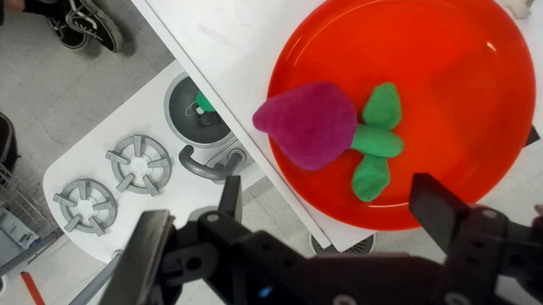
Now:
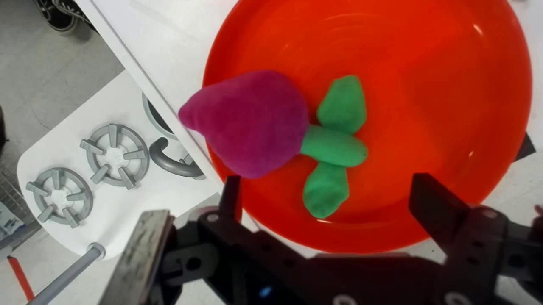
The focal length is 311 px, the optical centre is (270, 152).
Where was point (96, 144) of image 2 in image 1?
[120, 154]
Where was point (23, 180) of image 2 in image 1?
[50, 192]
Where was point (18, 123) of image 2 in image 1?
[29, 139]
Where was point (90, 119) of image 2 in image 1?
[114, 131]
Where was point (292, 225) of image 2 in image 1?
[341, 210]
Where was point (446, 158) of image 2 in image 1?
[468, 147]
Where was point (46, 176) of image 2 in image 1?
[71, 188]
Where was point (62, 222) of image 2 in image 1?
[88, 231]
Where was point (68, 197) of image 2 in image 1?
[94, 206]
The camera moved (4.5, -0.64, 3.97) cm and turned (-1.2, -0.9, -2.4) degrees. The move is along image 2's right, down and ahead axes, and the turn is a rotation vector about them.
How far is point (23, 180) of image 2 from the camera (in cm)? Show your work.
In image 1: (50, 192)
Lens distortion: small
Corrected for the turn = (50, 192) rotated by (1.2, 0.9, 2.4) degrees = (56, 176)
Disparity in x = 56 - 23 = 33 px
Pixels from centre = 56 - 270 = -214 px
Depth = (focal length * move right - pixels from centre * move ahead) / disparity = (311 * 4.5 - (-214) * 3.97) / 33 = (1399.5 - (-849.58)) / 33 = 2249.08 / 33 = 68.2 cm
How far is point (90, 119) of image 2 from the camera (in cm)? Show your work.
In image 1: (114, 131)
Lens distortion: small
Corrected for the turn = (114, 131) rotated by (1.2, 0.9, 2.4) degrees = (121, 118)
Disparity in x = 121 - 90 = 31 px
Pixels from centre = 121 - 270 = -149 px
Depth = (focal length * move right - pixels from centre * move ahead) / disparity = (311 * 4.5 - (-149) * 3.97) / 31 = (1399.5 - (-591.53)) / 31 = 1991.03 / 31 = 64.2 cm
